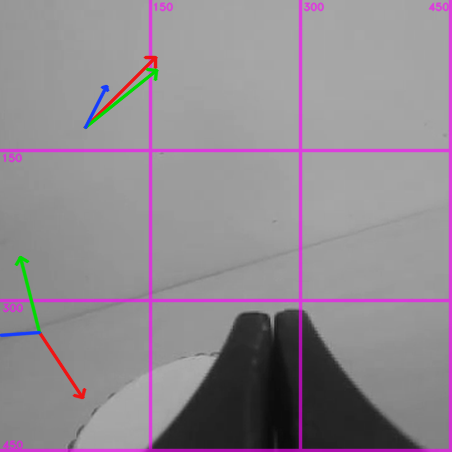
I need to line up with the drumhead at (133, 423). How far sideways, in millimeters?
68 millimeters to the left to line up with the drumhead at (133, 423).
